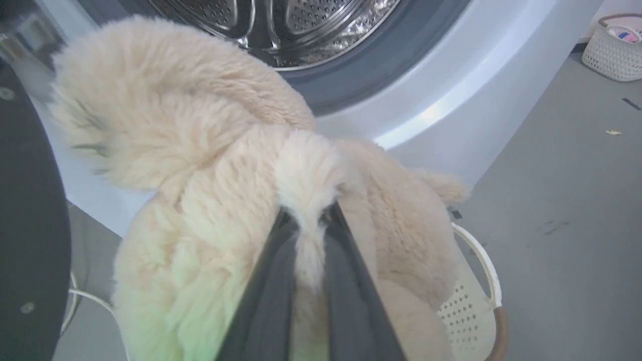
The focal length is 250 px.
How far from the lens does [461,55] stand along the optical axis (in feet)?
0.85

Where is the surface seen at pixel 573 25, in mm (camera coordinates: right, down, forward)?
(261, -153, 227)

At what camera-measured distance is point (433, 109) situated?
29.7 cm

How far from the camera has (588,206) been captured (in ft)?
1.67

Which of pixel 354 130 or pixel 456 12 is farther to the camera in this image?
pixel 354 130

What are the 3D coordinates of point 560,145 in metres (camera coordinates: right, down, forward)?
(0.648, -0.080, 0.618)

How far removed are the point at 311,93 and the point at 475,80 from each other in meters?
0.19

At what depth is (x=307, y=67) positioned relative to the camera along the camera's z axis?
283 mm

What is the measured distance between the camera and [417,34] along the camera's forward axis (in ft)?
0.76

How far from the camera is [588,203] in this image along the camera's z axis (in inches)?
20.27

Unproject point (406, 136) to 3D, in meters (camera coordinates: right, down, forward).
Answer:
(0.115, -0.050, 0.313)

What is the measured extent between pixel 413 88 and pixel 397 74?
3.0 centimetres

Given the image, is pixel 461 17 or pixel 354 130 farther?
pixel 354 130

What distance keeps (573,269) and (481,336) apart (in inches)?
12.73

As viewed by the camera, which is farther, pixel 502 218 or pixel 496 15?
pixel 502 218

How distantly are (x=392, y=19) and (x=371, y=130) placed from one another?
5.01 inches

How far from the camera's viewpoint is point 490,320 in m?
0.29

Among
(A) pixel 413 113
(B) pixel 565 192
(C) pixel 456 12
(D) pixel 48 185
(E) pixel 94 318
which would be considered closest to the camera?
(D) pixel 48 185

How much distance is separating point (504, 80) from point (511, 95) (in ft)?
0.10

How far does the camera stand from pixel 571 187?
1.777ft

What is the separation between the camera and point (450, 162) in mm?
378

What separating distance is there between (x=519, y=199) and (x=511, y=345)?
306 mm

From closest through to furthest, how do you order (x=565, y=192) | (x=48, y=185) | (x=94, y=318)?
(x=48, y=185), (x=94, y=318), (x=565, y=192)
